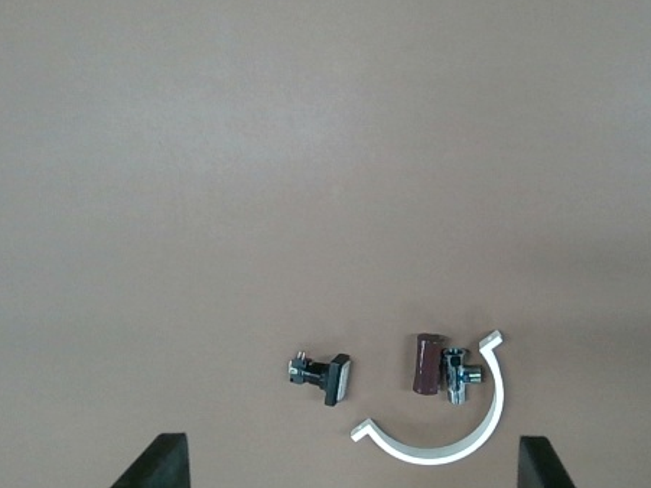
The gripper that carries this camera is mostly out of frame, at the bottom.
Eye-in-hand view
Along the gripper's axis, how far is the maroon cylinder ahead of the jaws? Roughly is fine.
42 cm
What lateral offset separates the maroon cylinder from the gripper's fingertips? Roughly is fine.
right by 5 cm
